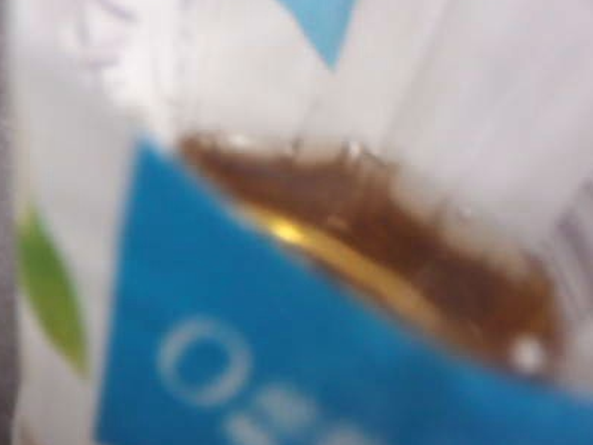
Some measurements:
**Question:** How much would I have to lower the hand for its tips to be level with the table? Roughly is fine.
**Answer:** approx. 9 cm

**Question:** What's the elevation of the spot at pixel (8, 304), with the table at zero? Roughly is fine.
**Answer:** approx. 0 cm

